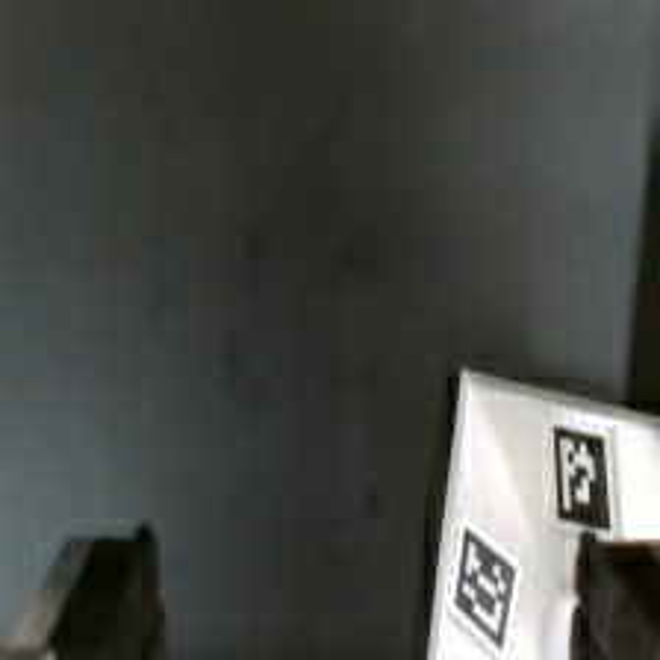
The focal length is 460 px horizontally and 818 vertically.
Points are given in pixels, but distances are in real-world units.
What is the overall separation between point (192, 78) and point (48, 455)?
0.107m

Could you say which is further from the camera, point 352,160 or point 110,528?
point 110,528

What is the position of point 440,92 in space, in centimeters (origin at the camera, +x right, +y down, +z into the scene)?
(3.9, -4.8, 17.2)

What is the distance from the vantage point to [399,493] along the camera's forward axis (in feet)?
0.640

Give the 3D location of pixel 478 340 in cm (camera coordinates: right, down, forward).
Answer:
(5.7, 0.3, 18.5)

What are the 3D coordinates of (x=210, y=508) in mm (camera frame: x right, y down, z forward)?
(-52, 44, 197)

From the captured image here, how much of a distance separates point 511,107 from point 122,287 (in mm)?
153

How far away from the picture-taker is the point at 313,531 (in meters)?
0.198

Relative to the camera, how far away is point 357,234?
0.180 m

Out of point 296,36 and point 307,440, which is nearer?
point 296,36

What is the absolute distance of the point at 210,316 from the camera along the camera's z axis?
185 mm

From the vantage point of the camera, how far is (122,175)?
0.177 m

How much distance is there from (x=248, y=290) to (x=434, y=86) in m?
0.083

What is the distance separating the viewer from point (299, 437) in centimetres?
19.2

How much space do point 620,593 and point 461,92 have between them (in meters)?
0.122

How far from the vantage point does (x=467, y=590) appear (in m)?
0.194

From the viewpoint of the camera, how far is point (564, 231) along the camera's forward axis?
0.179 m

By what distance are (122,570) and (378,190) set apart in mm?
125

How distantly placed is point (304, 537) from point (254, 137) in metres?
0.096

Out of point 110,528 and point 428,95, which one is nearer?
point 428,95

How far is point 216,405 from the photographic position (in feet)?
0.624
